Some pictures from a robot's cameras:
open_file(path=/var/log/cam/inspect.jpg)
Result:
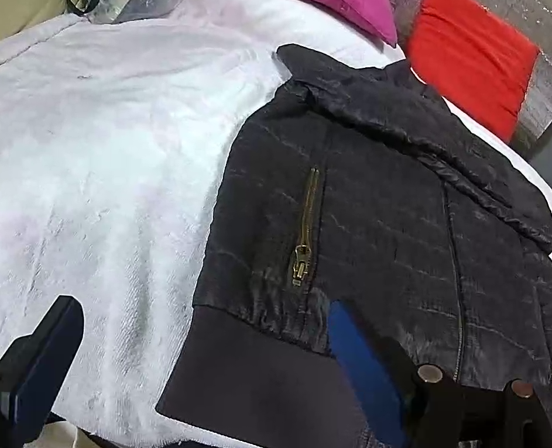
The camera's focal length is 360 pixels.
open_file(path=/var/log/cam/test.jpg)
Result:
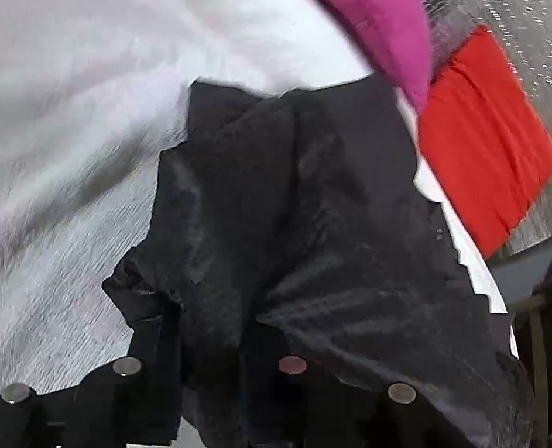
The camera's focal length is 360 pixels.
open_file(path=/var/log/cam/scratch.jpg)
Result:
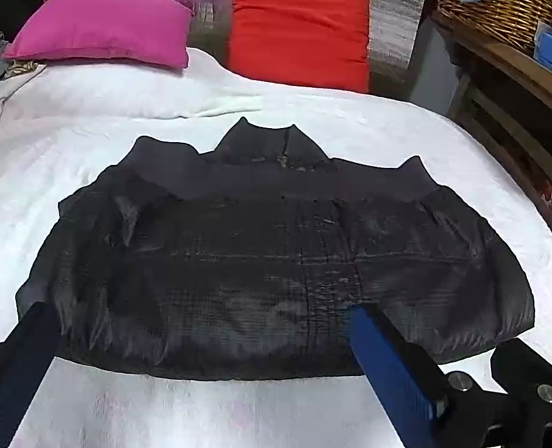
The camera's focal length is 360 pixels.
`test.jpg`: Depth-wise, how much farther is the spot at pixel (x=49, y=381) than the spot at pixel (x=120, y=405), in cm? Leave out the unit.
4.7
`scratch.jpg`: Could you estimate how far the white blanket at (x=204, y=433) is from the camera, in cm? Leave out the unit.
24.9
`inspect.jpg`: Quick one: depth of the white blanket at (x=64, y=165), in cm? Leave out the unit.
26.3
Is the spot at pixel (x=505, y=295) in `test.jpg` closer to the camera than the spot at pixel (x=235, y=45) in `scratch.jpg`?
Nope
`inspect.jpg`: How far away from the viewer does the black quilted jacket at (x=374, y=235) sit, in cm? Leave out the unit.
30.8
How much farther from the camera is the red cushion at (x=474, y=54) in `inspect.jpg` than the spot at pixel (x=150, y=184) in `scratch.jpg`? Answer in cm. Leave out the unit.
39.8
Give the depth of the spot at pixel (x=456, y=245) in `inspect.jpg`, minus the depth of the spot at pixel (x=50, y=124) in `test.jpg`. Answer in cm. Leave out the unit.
19.7
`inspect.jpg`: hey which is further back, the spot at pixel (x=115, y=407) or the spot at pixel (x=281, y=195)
spot at pixel (x=281, y=195)
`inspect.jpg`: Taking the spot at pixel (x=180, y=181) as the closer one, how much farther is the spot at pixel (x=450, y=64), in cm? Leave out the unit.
48.4
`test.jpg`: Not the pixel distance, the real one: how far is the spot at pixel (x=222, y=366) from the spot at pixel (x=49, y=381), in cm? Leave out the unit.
7.7
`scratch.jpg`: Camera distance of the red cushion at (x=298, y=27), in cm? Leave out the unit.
83.3
